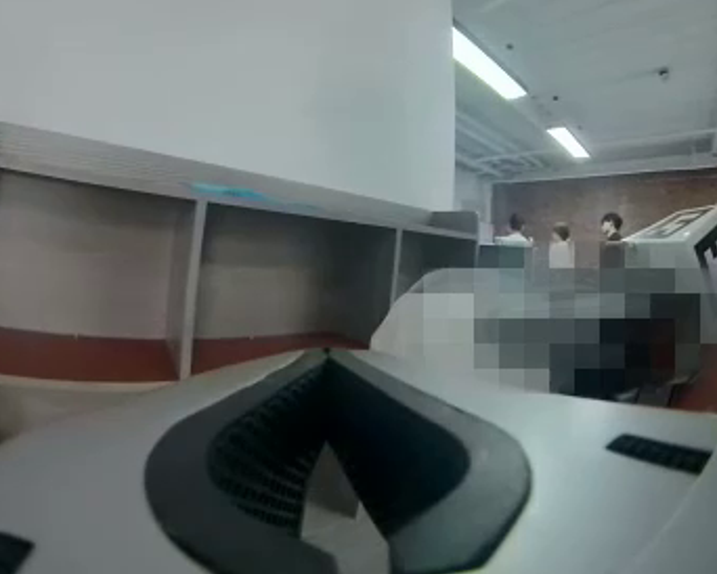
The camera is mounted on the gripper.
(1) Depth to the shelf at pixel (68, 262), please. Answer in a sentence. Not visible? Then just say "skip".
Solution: The depth is 32.2 cm.
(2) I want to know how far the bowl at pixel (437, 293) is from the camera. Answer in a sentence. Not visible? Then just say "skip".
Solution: skip
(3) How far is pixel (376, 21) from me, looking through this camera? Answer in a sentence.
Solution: The camera is 55.5 cm from pixel (376, 21).
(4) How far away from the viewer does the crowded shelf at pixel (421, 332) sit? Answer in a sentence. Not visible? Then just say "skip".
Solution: skip
